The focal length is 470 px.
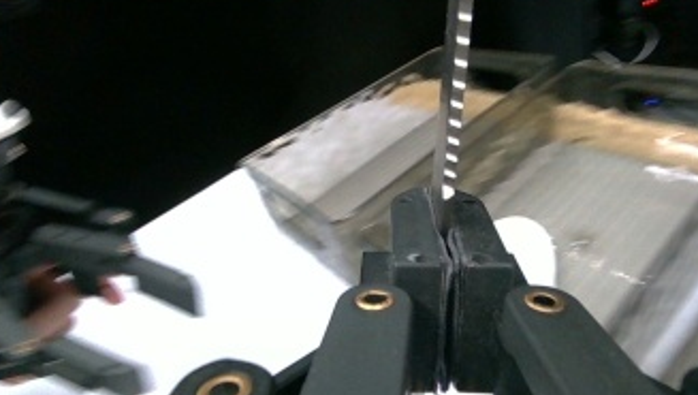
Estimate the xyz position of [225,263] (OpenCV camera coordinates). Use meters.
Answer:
(-0.113, 0.061, 0.441)

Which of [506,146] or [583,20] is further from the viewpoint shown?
[583,20]

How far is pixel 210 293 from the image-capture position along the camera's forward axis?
0.412 metres

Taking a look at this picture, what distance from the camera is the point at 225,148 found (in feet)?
2.990

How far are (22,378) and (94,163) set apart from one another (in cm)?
62.6

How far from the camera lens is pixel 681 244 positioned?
0.928 ft

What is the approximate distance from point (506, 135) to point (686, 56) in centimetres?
162.4

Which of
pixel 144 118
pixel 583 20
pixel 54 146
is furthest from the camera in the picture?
pixel 583 20

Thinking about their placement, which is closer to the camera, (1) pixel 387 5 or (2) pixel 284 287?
(2) pixel 284 287

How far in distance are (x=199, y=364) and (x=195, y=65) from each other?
2.032ft

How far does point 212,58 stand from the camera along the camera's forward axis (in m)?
0.852

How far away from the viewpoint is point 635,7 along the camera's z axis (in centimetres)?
153.0

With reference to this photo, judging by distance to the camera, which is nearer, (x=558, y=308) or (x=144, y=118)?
(x=558, y=308)

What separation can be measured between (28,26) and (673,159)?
2.630ft

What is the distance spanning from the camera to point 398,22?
115.5 cm

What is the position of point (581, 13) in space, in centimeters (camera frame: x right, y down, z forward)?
(67.1, -53.0, 127.7)

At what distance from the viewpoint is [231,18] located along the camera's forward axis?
0.857 m

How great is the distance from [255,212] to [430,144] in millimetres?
199

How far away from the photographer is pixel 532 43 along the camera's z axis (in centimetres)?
138.1

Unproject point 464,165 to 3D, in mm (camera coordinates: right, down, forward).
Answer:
(89, -25, 351)

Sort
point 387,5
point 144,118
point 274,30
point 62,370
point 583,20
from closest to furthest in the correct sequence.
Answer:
1. point 62,370
2. point 144,118
3. point 274,30
4. point 387,5
5. point 583,20

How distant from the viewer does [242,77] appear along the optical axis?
35.58 inches

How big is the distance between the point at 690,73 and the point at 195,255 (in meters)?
0.453
